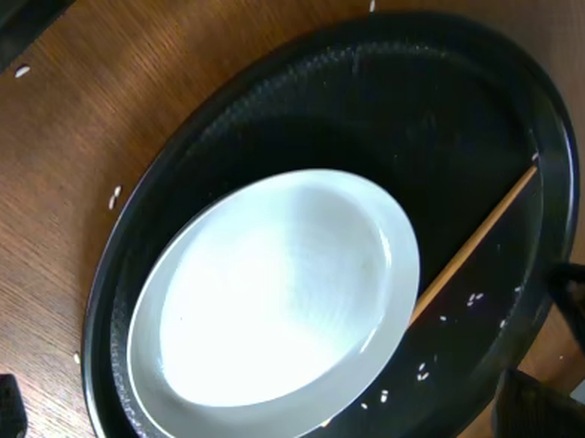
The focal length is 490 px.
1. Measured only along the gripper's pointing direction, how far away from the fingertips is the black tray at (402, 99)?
21.0 cm or so.
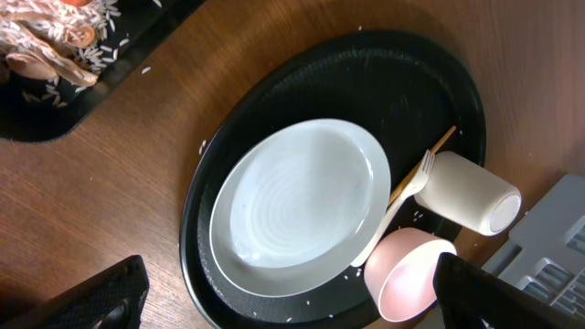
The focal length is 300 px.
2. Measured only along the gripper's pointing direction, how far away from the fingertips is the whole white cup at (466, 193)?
19.5 cm or so.
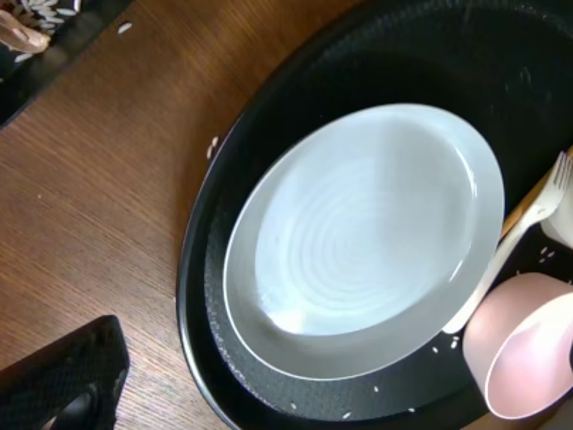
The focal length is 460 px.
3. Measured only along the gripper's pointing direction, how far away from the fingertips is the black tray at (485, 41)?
21.1 cm or so.
